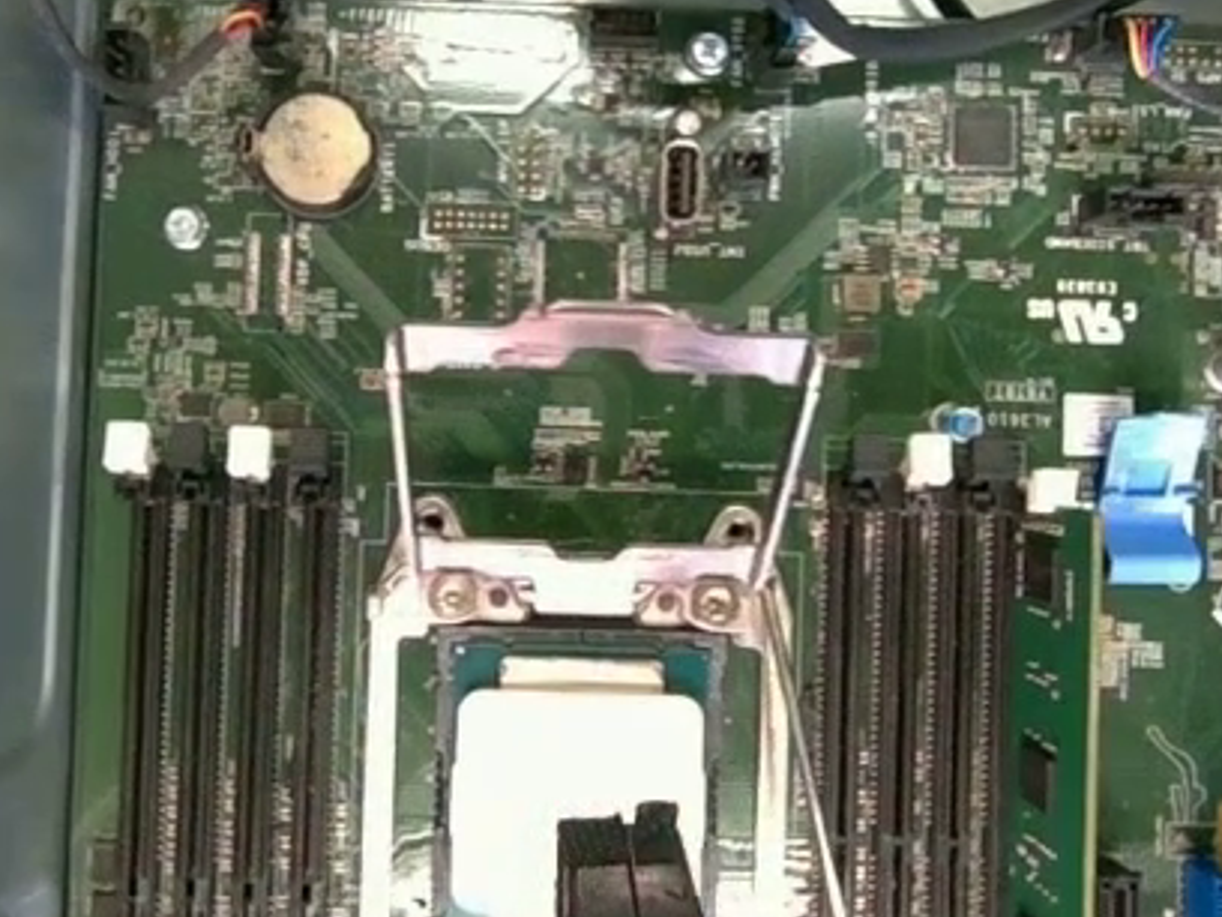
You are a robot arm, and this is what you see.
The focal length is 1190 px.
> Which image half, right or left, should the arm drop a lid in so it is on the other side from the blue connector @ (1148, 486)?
Left.
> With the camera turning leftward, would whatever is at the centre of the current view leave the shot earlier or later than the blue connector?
Later.
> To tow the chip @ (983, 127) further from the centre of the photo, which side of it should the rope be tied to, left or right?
Right.
